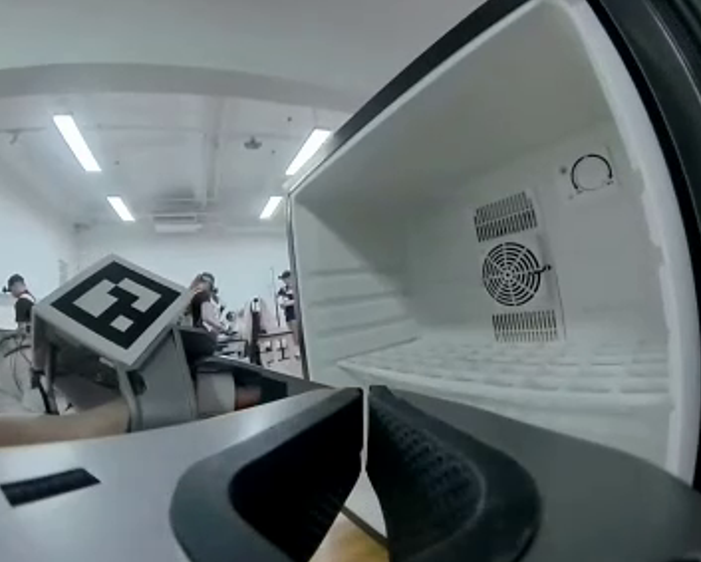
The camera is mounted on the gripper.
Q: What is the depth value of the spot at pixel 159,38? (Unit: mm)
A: 991 mm
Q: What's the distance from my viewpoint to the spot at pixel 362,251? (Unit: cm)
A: 43.8 cm
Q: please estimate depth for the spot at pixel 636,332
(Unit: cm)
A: 23.2 cm
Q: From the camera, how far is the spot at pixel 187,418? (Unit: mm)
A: 120 mm
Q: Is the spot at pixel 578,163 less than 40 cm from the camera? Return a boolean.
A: True
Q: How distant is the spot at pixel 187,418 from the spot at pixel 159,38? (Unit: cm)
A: 166.7 cm
